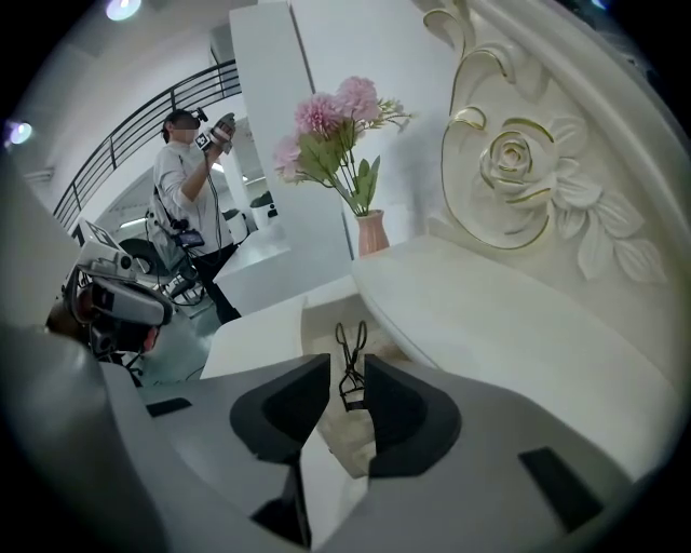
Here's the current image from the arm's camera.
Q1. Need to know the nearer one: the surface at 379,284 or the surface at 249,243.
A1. the surface at 379,284

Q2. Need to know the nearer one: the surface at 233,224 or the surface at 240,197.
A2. the surface at 233,224

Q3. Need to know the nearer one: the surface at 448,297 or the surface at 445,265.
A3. the surface at 448,297

